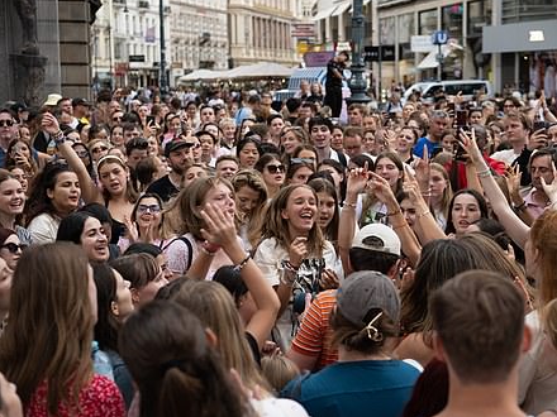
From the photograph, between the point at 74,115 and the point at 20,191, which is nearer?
the point at 20,191

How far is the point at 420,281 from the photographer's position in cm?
482

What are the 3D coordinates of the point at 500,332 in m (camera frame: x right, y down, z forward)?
(0.65, 0.37, 2.88)

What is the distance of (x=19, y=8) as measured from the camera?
1638 centimetres

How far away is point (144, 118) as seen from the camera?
57.1ft

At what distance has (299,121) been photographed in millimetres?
16116

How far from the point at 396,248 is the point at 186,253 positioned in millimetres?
1782

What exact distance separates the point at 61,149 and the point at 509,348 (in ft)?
23.5

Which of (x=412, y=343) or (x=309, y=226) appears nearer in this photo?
(x=412, y=343)

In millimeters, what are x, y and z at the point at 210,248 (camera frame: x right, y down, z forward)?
(-409, 241, 6007)

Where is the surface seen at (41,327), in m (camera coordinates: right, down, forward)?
(-0.92, 0.46, 3.86)

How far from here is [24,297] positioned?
154 inches

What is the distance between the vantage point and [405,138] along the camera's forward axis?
11594 millimetres

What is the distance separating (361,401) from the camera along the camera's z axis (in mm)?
3918

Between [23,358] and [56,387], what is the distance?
220 millimetres

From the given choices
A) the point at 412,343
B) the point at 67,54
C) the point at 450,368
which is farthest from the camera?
the point at 67,54

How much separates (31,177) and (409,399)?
21.5 feet

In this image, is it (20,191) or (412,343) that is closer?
(412,343)

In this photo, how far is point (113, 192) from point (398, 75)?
50.6 meters

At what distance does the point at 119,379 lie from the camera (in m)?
4.15

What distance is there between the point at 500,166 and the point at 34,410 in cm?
755

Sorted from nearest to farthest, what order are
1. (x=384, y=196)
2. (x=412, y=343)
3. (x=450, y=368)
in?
(x=450, y=368) → (x=412, y=343) → (x=384, y=196)

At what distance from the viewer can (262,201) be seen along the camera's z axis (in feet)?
26.8
